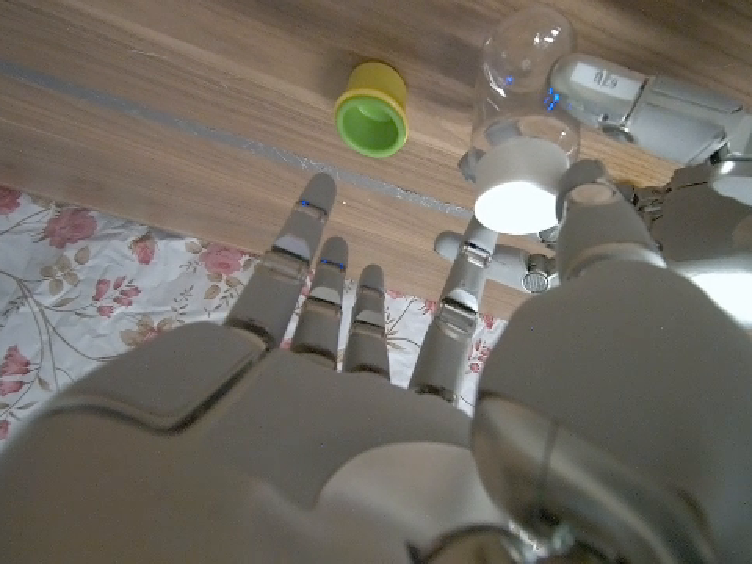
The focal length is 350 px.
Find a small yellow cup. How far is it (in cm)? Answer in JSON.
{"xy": [370, 110], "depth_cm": 25.0}
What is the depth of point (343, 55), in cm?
24.3
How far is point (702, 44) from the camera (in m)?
0.206
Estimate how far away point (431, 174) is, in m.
0.337
